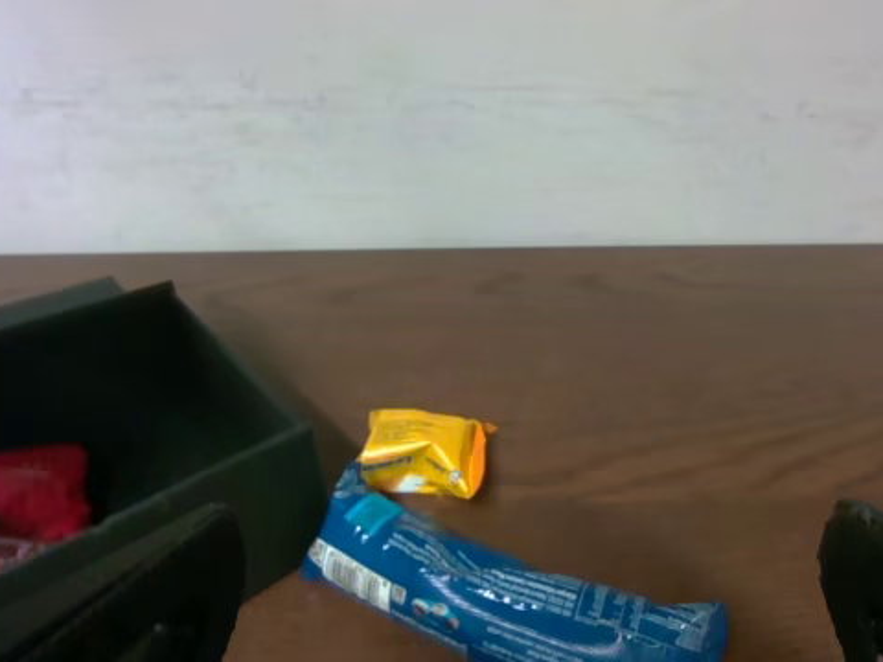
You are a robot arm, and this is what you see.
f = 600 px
Operator: In the robot's view, is the yellow packet located at (x=420, y=458) narrower than 2 cm?
a) Yes
b) No
Robot: b) No
Operator: Which way, closer to the camera or farther from it, must the blue packet located at (x=506, y=613) be carried to arrive at the dark box located at (x=89, y=366)?
a) closer
b) farther
Robot: b) farther
Operator: Considering the location of the blue packet located at (x=506, y=613), what displacement along the camera's left/right, up/down and forward/back would the yellow packet located at (x=420, y=458) need to reach it?
a) left by 5 cm, up by 4 cm, back by 9 cm
b) right by 5 cm, up by 4 cm, back by 9 cm
c) left by 5 cm, down by 4 cm, back by 9 cm
d) right by 5 cm, down by 4 cm, back by 9 cm
Robot: d) right by 5 cm, down by 4 cm, back by 9 cm
Operator: With the yellow packet located at (x=420, y=458) as reference, pick right or left: where is the dark box located at (x=89, y=366) in the image?
a) right
b) left
Robot: b) left
Operator: Using the blue packet located at (x=506, y=613) as the anchor, which vertical direction in the image is the dark box located at (x=89, y=366)? Pick up or down.
a) up
b) down
Robot: a) up
